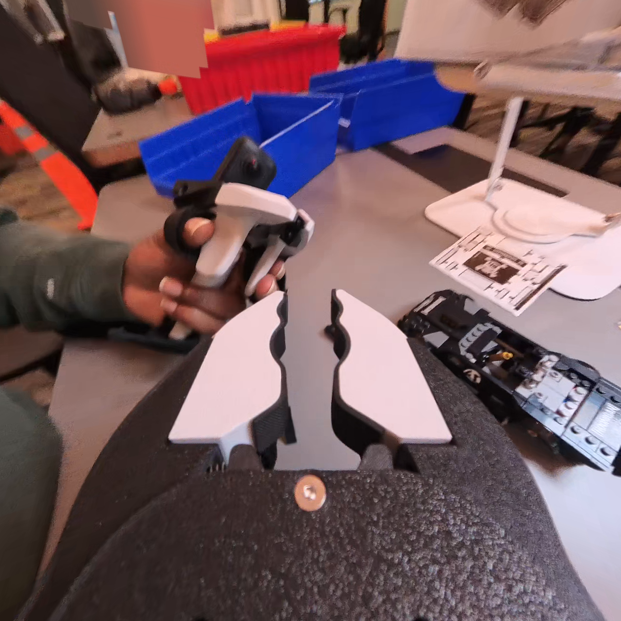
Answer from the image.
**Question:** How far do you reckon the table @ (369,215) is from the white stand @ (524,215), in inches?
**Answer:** Approximately 7.8 inches.

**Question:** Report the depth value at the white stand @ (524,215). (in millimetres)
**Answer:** About 342 millimetres.

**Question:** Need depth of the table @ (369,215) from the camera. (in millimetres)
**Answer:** It's 396 millimetres away.

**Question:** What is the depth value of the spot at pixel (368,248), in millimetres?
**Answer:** Around 347 millimetres.

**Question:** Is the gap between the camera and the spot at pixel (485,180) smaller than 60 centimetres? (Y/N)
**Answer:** Y.

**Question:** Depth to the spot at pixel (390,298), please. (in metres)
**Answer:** The spot at pixel (390,298) sits about 0.289 metres away.

